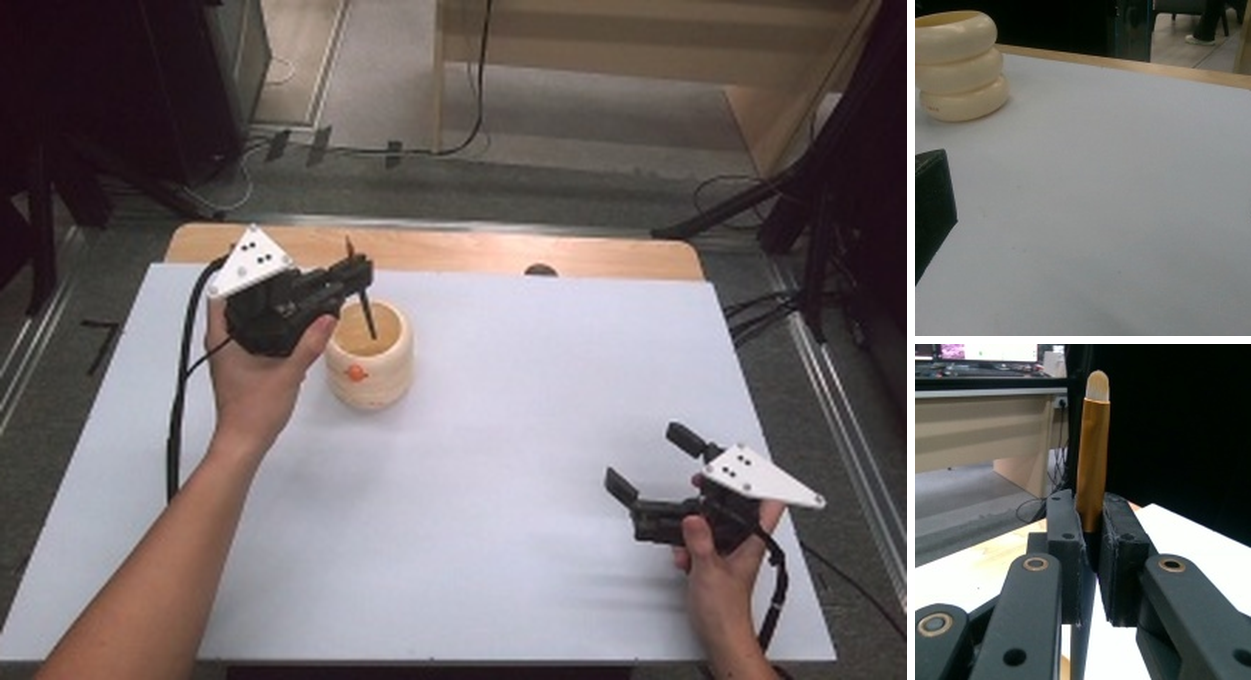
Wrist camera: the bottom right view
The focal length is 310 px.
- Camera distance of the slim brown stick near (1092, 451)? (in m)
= 0.091
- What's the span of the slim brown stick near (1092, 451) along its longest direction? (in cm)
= 4.8
